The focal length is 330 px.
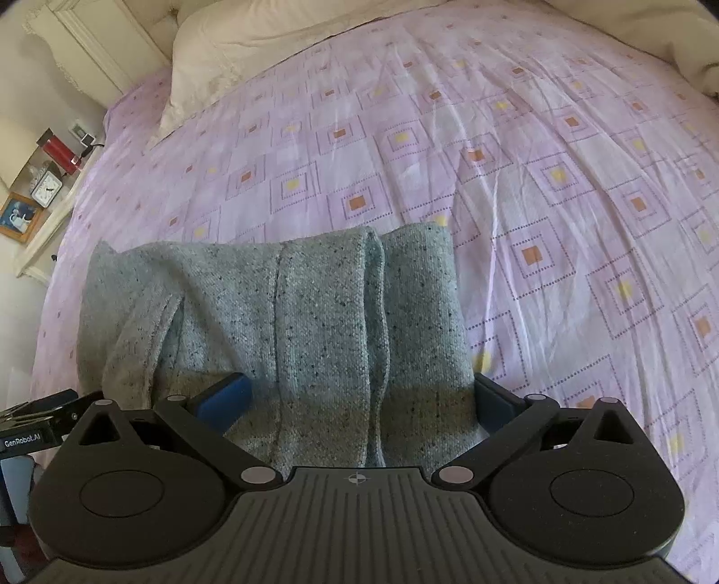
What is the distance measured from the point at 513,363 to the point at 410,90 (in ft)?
0.781

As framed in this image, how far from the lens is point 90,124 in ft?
2.472

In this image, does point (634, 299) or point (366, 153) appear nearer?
point (634, 299)

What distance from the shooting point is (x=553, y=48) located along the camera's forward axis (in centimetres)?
22.3

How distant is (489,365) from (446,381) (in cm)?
2.5

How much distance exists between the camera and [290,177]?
9.52 inches

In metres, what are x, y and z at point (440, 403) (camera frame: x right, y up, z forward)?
(0.033, -0.039, 0.122)

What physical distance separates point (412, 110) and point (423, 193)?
0.095 meters

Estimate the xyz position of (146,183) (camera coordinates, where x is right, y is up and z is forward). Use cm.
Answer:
(-27.5, 15.7, 36.5)

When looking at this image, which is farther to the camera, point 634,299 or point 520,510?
point 634,299

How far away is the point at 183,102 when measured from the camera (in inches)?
16.47

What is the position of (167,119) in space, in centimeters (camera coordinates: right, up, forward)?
(-30.3, 29.6, 42.8)

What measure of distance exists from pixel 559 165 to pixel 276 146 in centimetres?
22.8

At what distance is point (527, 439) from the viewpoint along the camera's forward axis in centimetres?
6.6

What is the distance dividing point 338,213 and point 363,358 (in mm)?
109

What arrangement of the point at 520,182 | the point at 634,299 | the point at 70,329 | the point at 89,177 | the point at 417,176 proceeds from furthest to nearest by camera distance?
1. the point at 89,177
2. the point at 70,329
3. the point at 417,176
4. the point at 520,182
5. the point at 634,299

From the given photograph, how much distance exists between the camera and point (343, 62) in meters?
0.317

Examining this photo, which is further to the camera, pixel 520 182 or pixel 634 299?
pixel 520 182

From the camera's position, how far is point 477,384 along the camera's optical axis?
0.387 feet

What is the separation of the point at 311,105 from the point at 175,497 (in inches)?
12.96

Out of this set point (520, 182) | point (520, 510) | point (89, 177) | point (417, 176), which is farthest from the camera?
point (89, 177)

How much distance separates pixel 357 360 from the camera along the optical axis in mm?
129

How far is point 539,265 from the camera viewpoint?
14.9 centimetres
